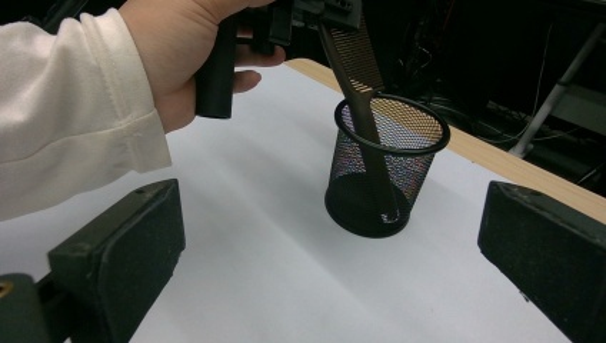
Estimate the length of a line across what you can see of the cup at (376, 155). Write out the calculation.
True span ≈ 12.4 cm
Edge pixels: (341, 225), (405, 98)
Apparent span = √((405 - 341)² + (225 - 98)²) = 142 px
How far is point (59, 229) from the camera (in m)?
0.258
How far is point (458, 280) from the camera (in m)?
0.249
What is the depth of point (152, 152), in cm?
17.5
